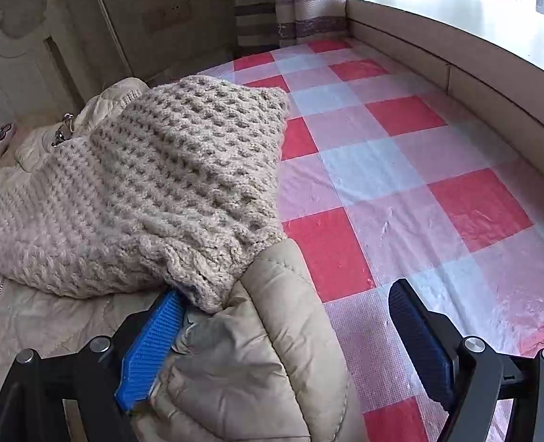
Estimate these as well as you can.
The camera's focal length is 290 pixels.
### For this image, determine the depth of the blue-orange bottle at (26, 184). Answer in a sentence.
I'd need a view that shows the blue-orange bottle, and this one doesn't.

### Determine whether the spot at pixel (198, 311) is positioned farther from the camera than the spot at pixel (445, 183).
no

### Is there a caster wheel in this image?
no

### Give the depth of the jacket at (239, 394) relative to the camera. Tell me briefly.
Looks like 8.3 cm.

